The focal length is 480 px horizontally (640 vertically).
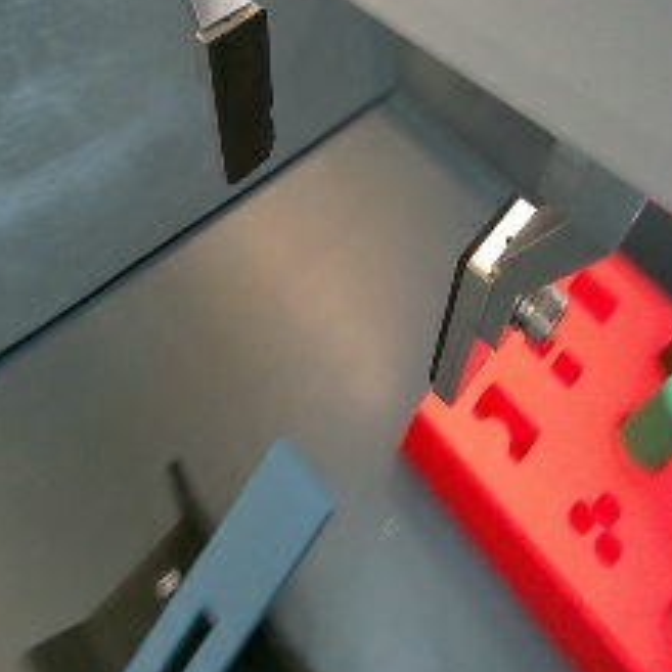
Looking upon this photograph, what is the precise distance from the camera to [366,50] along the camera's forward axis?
0.550 meters

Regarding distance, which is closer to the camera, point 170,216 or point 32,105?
point 32,105

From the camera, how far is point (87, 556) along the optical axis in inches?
11.98

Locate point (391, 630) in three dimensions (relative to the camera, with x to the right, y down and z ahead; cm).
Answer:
(3.6, 14.6, 31.5)

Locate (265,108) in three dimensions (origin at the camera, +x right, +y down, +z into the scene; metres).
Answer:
(-0.023, -0.056, 0.157)

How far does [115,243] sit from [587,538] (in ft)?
1.278

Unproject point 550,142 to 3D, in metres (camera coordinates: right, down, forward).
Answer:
(0.215, -0.146, 0.488)

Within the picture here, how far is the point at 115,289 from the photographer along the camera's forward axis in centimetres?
39.7

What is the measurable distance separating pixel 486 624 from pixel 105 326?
33.2 centimetres

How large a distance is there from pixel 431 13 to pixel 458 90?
1.661 feet

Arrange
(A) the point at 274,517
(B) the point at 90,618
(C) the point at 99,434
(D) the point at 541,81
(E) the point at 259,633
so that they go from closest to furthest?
(D) the point at 541,81 → (A) the point at 274,517 → (E) the point at 259,633 → (B) the point at 90,618 → (C) the point at 99,434

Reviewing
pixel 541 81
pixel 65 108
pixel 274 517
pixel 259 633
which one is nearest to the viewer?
pixel 541 81

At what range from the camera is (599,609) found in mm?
293

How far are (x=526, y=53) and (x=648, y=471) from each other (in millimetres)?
348

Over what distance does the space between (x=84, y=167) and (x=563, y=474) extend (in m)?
0.401

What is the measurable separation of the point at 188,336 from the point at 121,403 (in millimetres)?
66

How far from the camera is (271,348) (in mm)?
397

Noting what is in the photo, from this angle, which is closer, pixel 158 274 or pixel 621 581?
pixel 621 581

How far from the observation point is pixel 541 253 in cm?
9.2

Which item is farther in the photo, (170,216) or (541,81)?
(170,216)

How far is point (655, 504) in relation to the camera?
331mm

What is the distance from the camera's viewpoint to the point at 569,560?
303 mm

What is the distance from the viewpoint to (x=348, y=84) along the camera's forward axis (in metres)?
0.536
